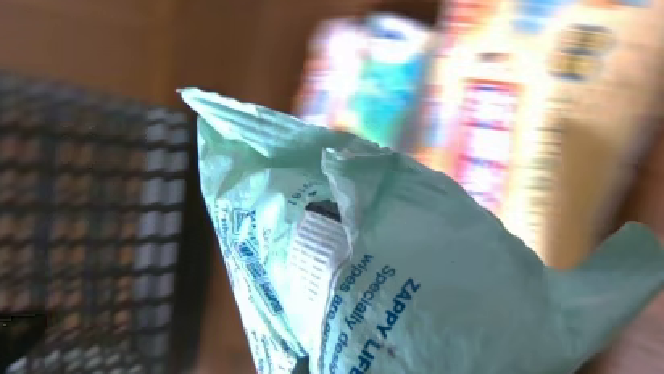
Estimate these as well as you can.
Q: Quick one: how much further out is pixel [319, 89] than the packet @ [395, 310], in centimeters? Return JSON.
A: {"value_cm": 25.4}
Q: What distance is pixel [20, 108] from the camera at, in centimeters? Return JSON.
A: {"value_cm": 49.1}
Q: I'd like the distance from the camera to pixel [16, 213]. Answer in centimeters. Return JSON.
A: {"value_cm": 49.8}
Q: How far into the scene is pixel [29, 158], counting from the camera, in centimeters? Return JSON.
A: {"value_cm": 49.8}
Q: Depth check: is pixel [253, 299] in front of pixel [81, 108] from the camera's point of view? Return JSON.
A: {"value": true}
Q: What's the range from the camera to pixel [395, 329], in centimeters? Return JSON.
A: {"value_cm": 7.1}
Q: how far is it the packet @ [395, 310] to pixel [395, 329]
Answer in centimeters. Return JSON.
A: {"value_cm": 0.3}
Q: How distant is pixel [319, 89] from pixel [81, 108], in centimeters? Return JSON.
A: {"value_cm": 31.2}
